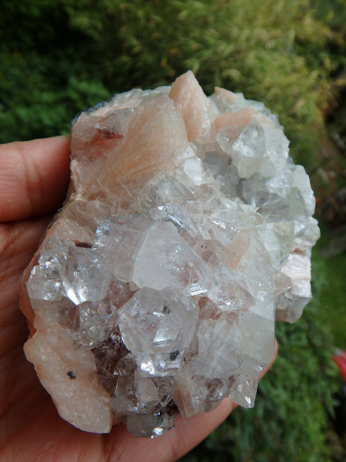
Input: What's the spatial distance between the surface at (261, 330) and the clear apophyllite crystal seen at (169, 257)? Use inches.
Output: 1.2 inches
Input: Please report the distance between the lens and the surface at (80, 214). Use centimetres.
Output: 12.9 centimetres from the camera.
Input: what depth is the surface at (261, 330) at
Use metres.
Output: 0.123 metres, roughly.
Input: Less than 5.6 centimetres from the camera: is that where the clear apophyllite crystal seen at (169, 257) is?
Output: no
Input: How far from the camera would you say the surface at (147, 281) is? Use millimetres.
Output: 112 millimetres or so.
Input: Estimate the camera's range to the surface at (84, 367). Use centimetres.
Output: Roughly 11.7 centimetres.
